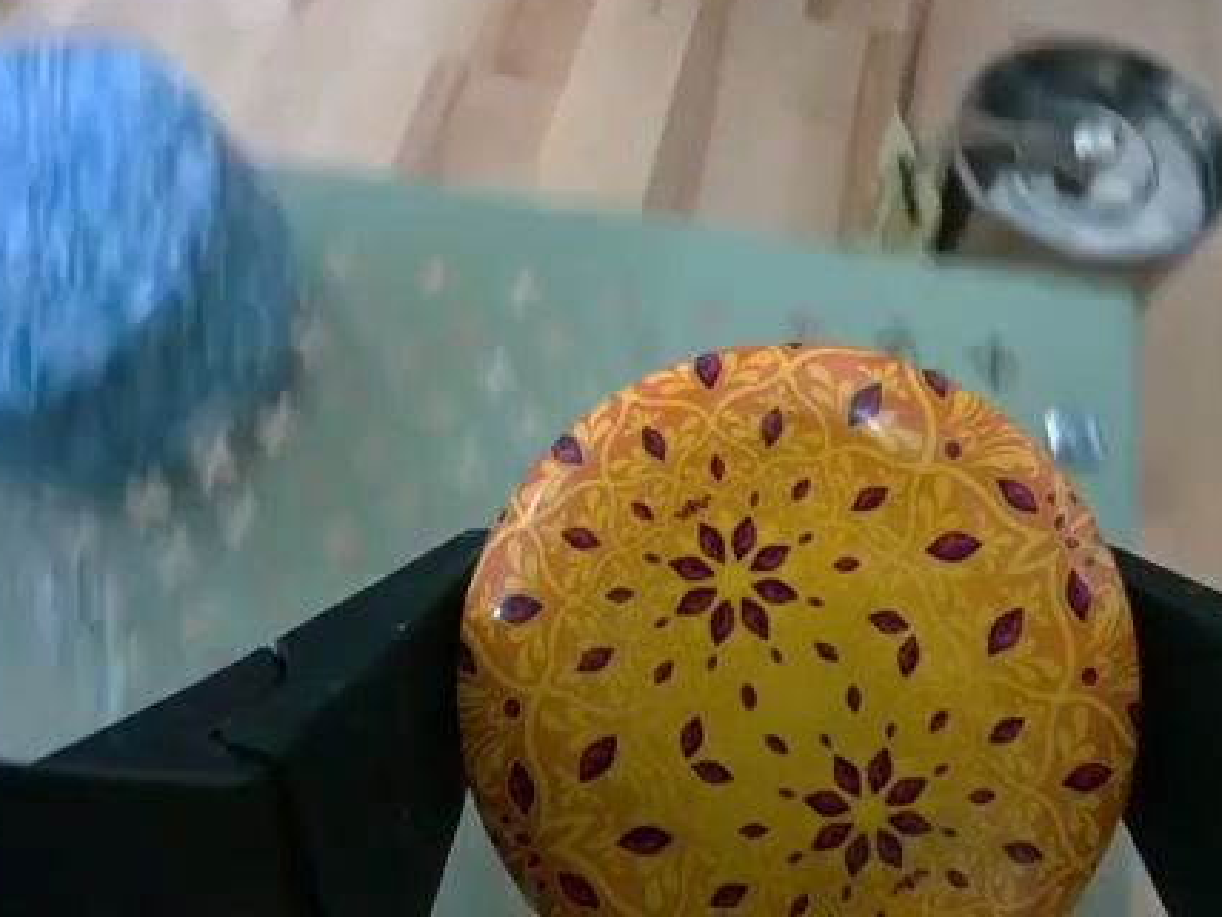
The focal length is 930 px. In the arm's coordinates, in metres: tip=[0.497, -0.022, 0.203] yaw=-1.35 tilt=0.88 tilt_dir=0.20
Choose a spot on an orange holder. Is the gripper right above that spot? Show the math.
Orange holder: pixel (795, 638)
Going straight down, the gripper lands at: (781, 571)
Gap right in the image ≈ -0.001 m
Gap up in the image ≈ -0.015 m
Image right, in the arm's axes = (cos(yaw), sin(yaw)) = (cos(-1.35), sin(-1.35)) = (0.219, -0.976)
Image up, in the arm's axes = (-sin(yaw), cos(yaw)) = (0.976, 0.219)
Move = gap right × image right + gap up × image up = -0.001 × (0.219, -0.976) + (-0.015) × (0.976, 0.219) = (-0.015, -0.002) m
Target = tip + move = (0.497, -0.022) + (-0.015, -0.002) = (0.482, -0.024) m
Length of the move = √((-0.015)² + (-0.002)²) = 0.015 m
Lined up (within 0.02 m)? 0.015 < 0.02, so yes
